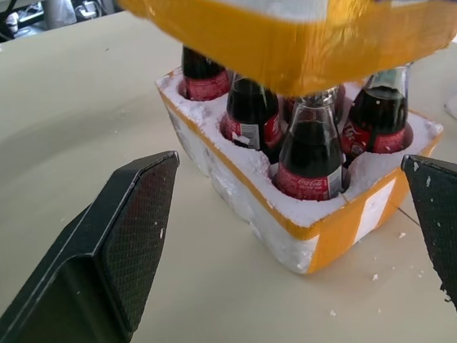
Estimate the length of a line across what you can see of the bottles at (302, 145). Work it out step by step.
Actual size ≈ 4.3 cm
Edges: (281, 148), (340, 142)
Apparent size = √((340 − 281)² + (148 − 142)²) = 59 px
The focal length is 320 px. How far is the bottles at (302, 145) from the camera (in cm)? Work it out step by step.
Depth = focal length × actual size ÷ apparent size = 320 × 4.3 ÷ 59 = 23.3 cm
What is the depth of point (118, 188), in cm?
6.9
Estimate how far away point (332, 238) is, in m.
0.25
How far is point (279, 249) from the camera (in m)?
0.28
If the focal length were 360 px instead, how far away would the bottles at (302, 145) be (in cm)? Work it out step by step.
Depth = focal length × actual size ÷ apparent size = 360 × 4.3 ÷ 59 = 26.2 cm
